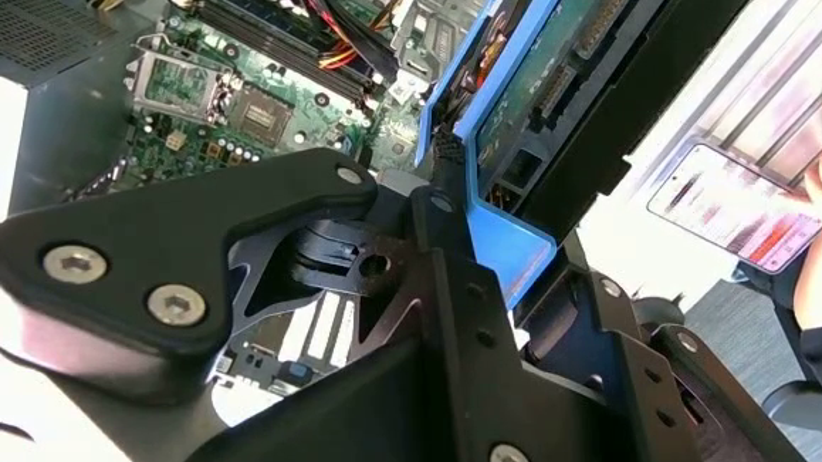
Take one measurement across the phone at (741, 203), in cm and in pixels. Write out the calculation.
Physical span ≈ 7.4 cm
Opposite edges: (719, 245), (759, 173)
Span in pixels = √((759 - 719)² + (245 - 173)²) = 82 px
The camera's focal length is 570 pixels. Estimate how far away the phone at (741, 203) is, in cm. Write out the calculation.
Distance = focal length · physical span / span in pixels = 570 · 7.4 / 82 = 51.4 cm
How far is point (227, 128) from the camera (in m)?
0.458
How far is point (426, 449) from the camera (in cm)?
6.8
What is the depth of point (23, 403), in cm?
6.3
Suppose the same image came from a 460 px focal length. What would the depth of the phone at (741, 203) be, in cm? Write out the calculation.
Distance = focal length · physical span / span in pixels = 460 · 7.4 / 82 = 41.5 cm
